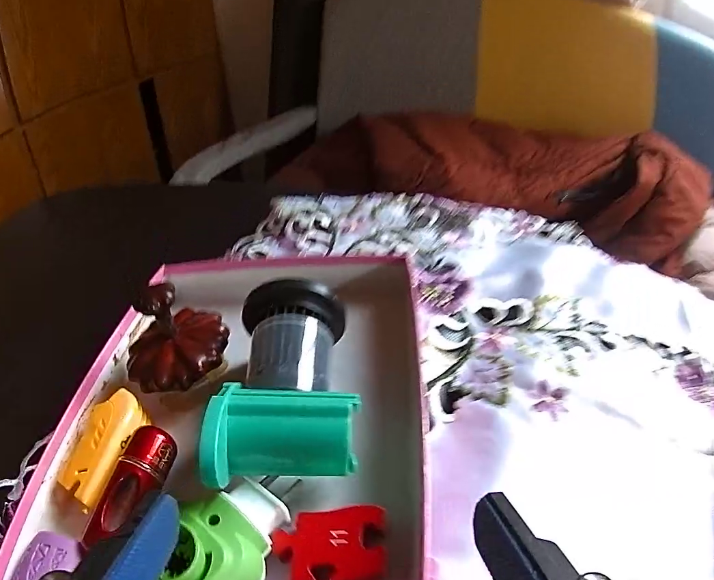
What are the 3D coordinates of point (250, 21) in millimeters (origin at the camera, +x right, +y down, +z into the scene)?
(-326, -932, 1180)

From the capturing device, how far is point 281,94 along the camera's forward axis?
3.537 feet

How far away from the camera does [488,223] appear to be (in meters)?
0.388

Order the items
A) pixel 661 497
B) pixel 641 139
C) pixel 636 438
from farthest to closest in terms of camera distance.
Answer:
pixel 641 139, pixel 636 438, pixel 661 497

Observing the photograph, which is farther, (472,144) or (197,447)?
(472,144)

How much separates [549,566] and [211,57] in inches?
60.69

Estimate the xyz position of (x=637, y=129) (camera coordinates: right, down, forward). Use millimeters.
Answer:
(569, -362, 677)

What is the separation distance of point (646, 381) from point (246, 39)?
4.797 ft

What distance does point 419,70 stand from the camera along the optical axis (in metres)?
0.841

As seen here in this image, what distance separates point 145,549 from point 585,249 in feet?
1.411

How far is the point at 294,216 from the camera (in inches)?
15.14

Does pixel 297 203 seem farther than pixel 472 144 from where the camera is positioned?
No

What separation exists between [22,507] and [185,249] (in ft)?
0.957

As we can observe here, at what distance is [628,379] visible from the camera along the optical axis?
23.6cm

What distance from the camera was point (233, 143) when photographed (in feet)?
2.514

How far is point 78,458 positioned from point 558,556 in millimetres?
211

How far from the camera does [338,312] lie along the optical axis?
0.740ft

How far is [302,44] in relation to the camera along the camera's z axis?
985mm

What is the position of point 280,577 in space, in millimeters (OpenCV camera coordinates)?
(-30, 117, 141)

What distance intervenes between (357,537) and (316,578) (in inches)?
0.93

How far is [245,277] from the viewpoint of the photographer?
0.983 ft

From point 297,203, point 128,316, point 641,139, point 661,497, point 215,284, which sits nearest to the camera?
point 661,497

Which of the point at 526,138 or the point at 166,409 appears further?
the point at 526,138
